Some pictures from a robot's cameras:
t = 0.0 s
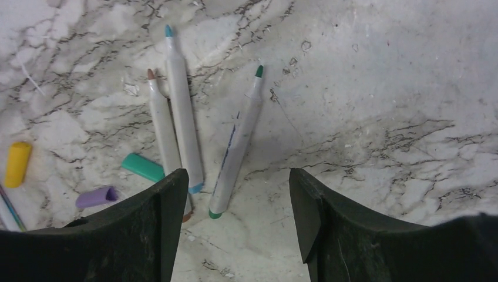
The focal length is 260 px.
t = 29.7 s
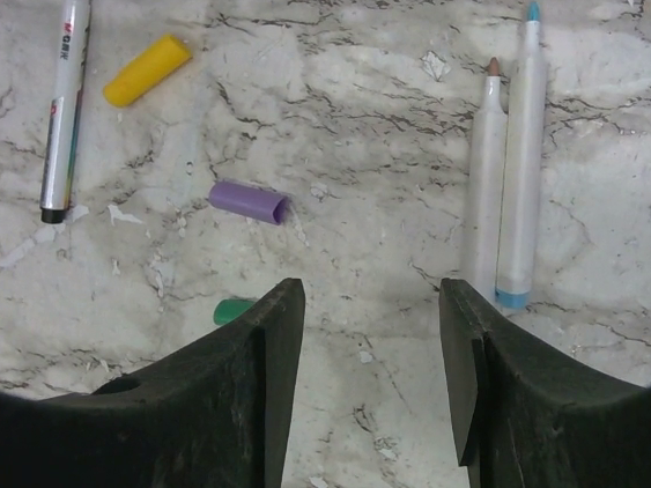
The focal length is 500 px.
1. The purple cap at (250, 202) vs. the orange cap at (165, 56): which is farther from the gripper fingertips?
orange cap
